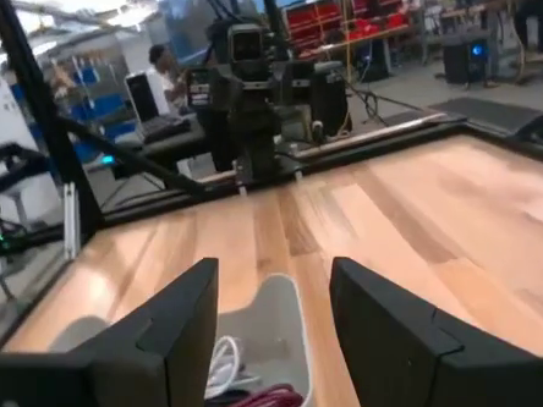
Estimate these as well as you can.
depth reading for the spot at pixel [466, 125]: 0.757 m
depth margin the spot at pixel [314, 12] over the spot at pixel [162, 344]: 4.954 m
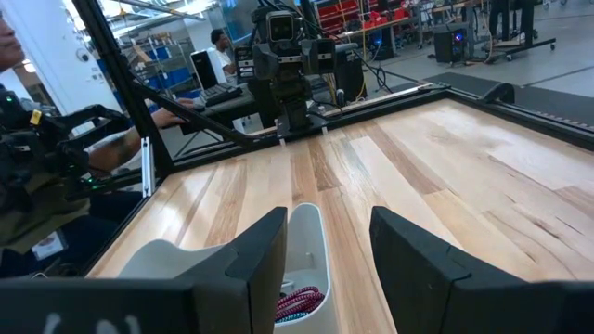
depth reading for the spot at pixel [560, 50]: 3.893 m
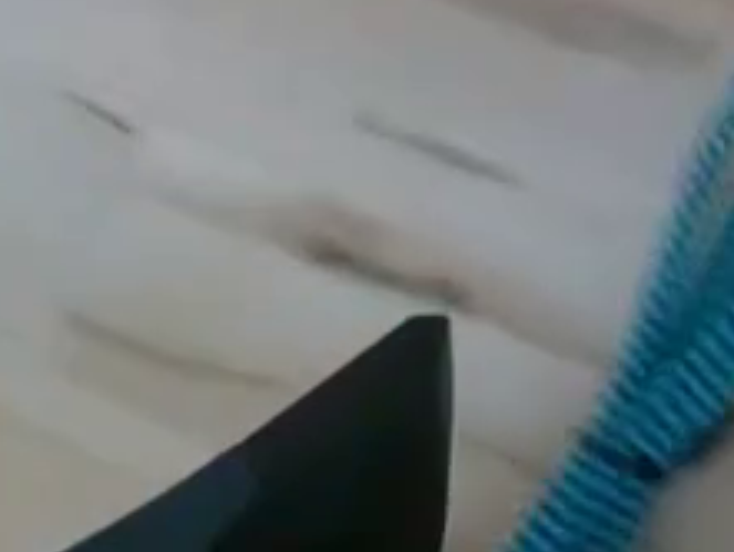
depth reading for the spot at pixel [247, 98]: 0.184 m
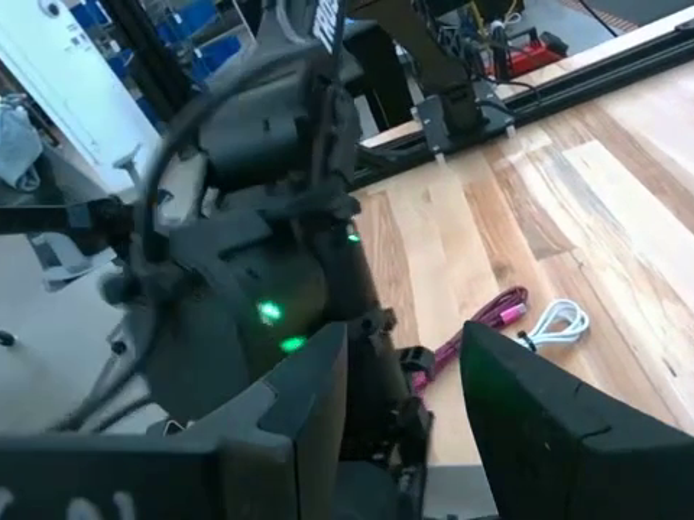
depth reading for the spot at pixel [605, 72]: 0.693 m
